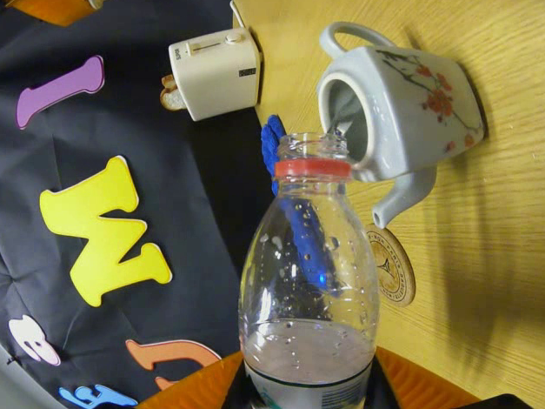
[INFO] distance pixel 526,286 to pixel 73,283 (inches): 32.8
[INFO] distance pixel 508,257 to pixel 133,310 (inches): 28.6
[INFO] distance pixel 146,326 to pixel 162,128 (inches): 21.3
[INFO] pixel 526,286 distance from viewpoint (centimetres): 10.0
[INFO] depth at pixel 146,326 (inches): 23.1
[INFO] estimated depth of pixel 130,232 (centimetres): 58.0
